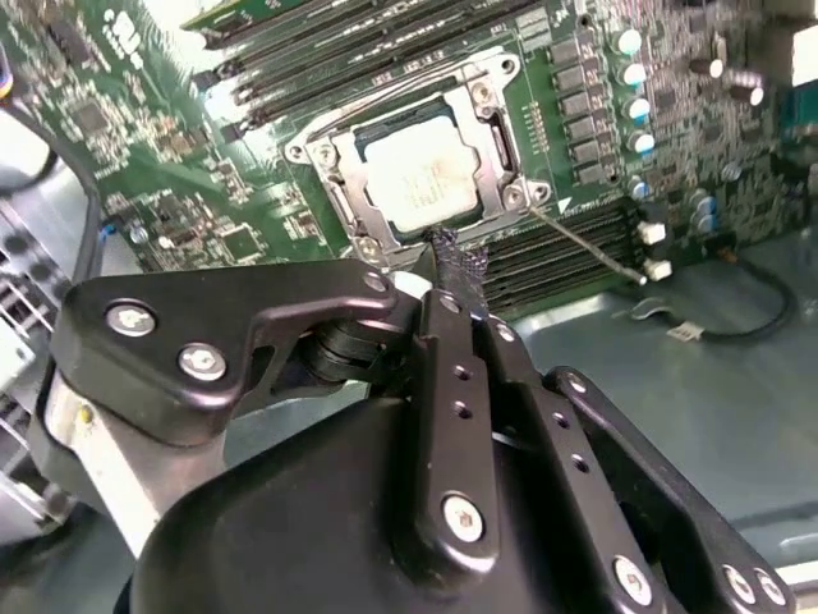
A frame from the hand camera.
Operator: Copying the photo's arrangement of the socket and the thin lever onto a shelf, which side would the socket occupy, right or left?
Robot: Left.
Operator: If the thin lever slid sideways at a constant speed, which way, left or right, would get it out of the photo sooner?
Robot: Right.
